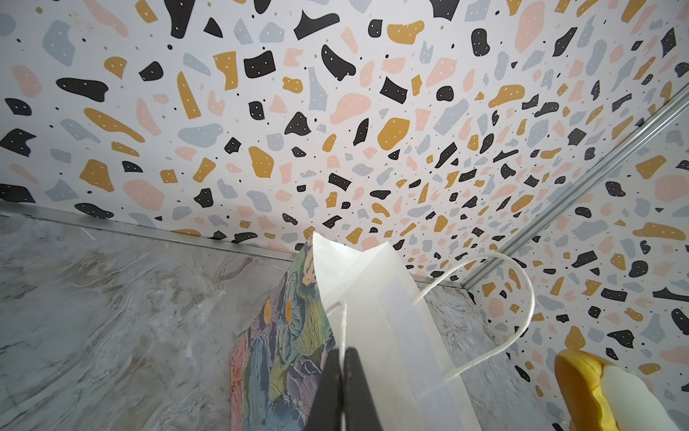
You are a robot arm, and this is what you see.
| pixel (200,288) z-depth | 0.418 metres |
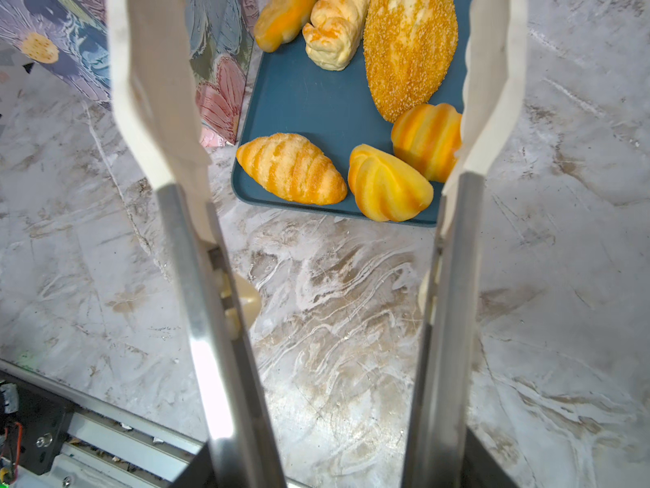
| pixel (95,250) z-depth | 0.390 metres |
